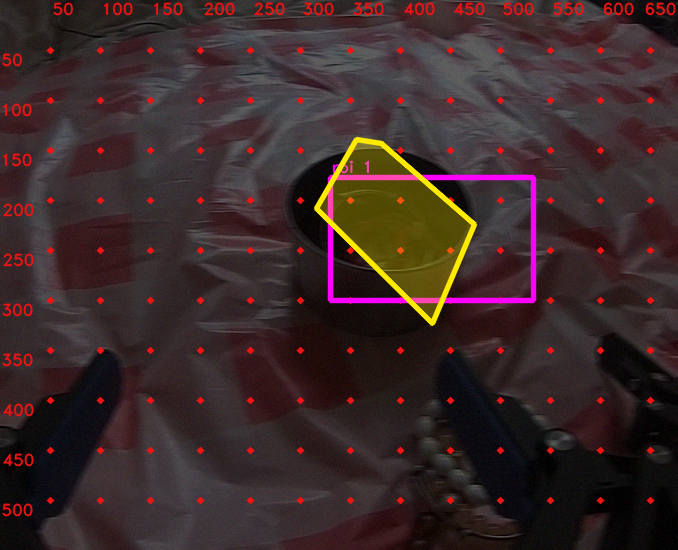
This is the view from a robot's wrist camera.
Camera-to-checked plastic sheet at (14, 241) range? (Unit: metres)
0.213 m

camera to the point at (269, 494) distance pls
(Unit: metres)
0.144 m

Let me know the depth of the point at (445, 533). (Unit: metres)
0.133 m

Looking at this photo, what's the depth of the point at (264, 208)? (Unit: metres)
0.259 m

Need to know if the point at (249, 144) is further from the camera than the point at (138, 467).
Yes

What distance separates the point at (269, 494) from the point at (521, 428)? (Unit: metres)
0.107 m

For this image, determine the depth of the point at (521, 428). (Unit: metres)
0.079 m

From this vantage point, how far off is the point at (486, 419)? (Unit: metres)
0.086 m

